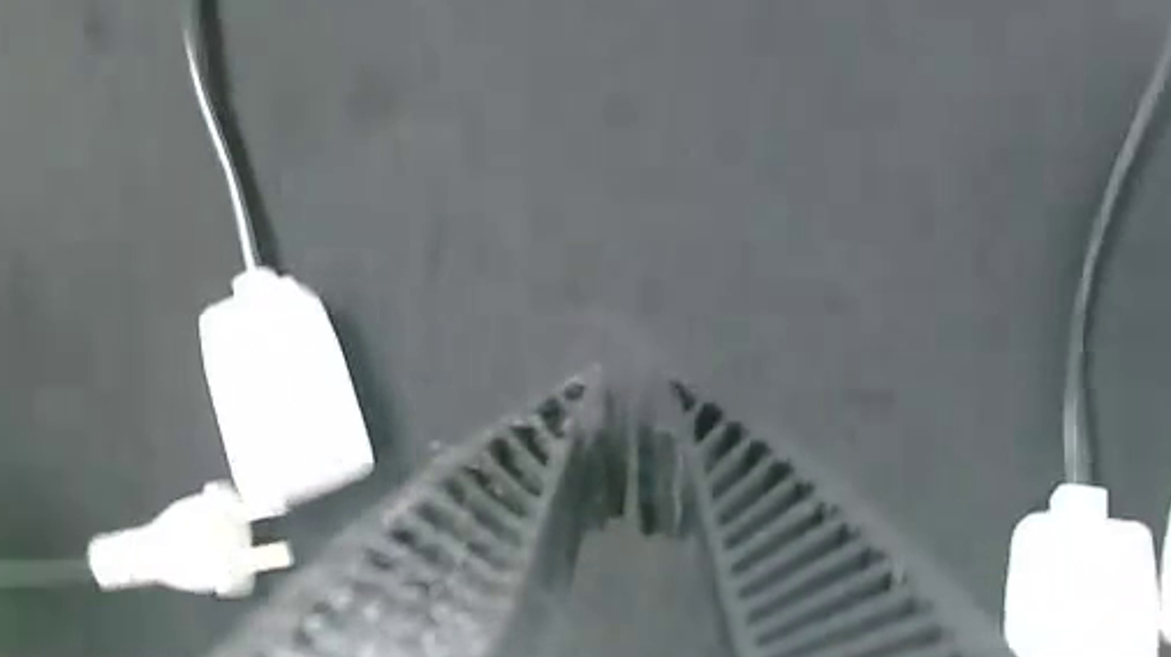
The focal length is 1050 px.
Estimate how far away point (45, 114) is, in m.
0.312
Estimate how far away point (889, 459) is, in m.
0.271
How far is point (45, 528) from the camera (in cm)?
28.3
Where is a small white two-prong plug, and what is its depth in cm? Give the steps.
Position in the image: (188, 556)
Edge pixels: (165, 509), (205, 592)
Apparent size = √((205 - 165)² + (592 - 509)²) = 92 px
Actual size ≈ 2.4 cm
Distance from the camera = focal length · actual size / apparent size = 1050 · 2.4 / 92 = 27.4 cm
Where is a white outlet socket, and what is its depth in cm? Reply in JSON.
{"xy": [281, 392], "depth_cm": 28.3}
